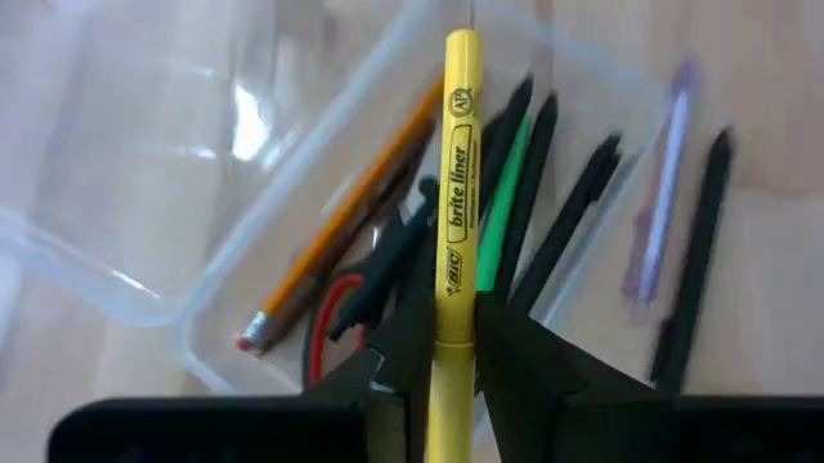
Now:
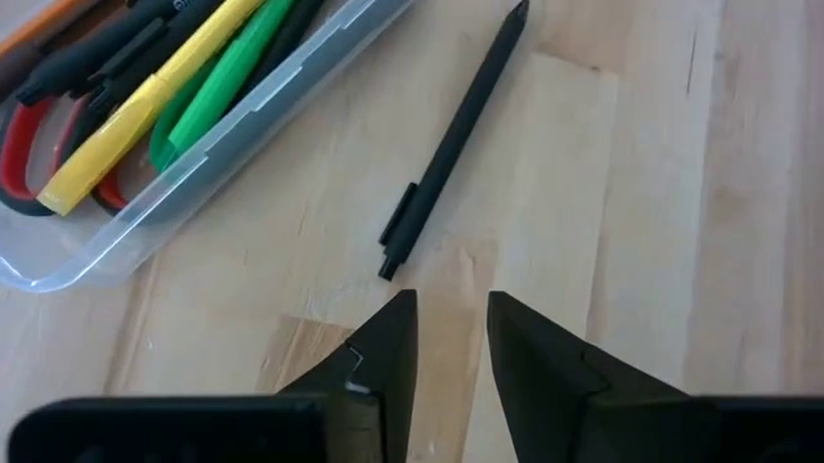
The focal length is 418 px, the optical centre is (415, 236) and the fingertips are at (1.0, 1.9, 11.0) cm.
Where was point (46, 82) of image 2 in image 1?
[346, 320]
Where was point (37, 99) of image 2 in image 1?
[341, 332]
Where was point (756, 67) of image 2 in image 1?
out of view
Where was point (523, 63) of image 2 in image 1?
[731, 198]
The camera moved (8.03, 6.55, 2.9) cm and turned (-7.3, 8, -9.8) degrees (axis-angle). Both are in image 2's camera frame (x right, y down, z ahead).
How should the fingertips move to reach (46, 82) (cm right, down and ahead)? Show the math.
Same point in image 1: (346, 320)
Lens distortion: small
Corrected for the turn = (346, 320) rotated by (7.3, -8, 9.8) degrees = (277, 250)
Disparity in x = 277 - 46 = 231 px
Pixels from centre = 277 - 415 = -138 px
Depth = (focal length * move right - pixels from centre * move ahead) / disparity = (418 * 8.03 - (-138) * 2.9) / 231 = (3356.54 - (-400.2)) / 231 = 3756.74 / 231 = 16.3 cm
Right of the camera ~ -14.6 cm
Down from the camera ~ -6.1 cm
From the fingertips = (right, down, depth) - fingertips = (-14.6, -6.1, 16.3) - (1.0, 1.9, 11.0) = (-15.6, -8.0, 5.3) cm
Between the fingers? no
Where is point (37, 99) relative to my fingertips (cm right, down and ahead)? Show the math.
Same point in image 1: (341, 332)
Lens distortion: small
Corrected for the turn = (341, 332) rotated by (7.3, -8, 9.8) degrees = (270, 261)
Disparity in x = 270 - 37 = 233 px
Pixels from centre = 270 - 415 = -145 px
Depth = (focal length * move right - pixels from centre * move ahead) / disparity = (418 * 8.03 - (-145) * 2.9) / 233 = (3356.54 - (-420.5)) / 233 = 3777.04 / 233 = 16.2 cm
Right of the camera ~ -14.8 cm
Down from the camera ~ -5.4 cm
From the fingertips = (right, down, depth) - fingertips = (-14.8, -5.4, 16.2) - (1.0, 1.9, 11.0) = (-15.8, -7.3, 5.2) cm
Between the fingers? no
